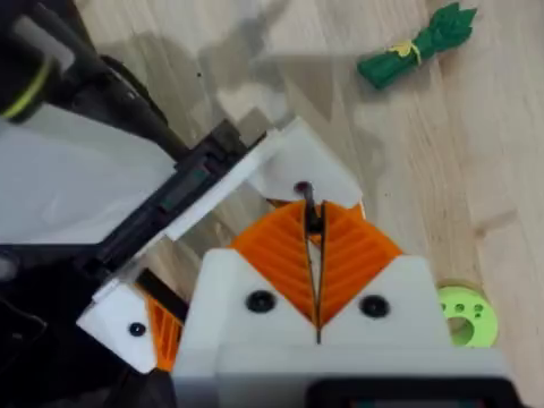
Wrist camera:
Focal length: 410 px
Question: For this image, determine the depth of point column 462, row 103.
Answer: Looks like 366 mm.

Question: For this image, determine the depth of point column 392, row 138.
Answer: Looks like 380 mm.

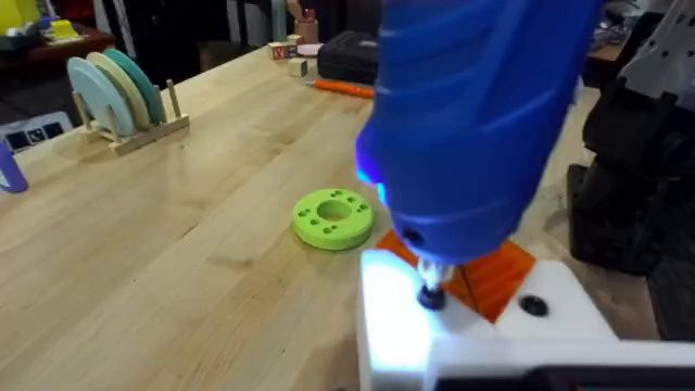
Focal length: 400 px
Question: For this image, determine the depth of the plate rack @ column 119, row 92.
Answer: Looks like 514 mm.

Question: For this image, determine the depth of point column 321, row 181.
Answer: Looks like 512 mm.

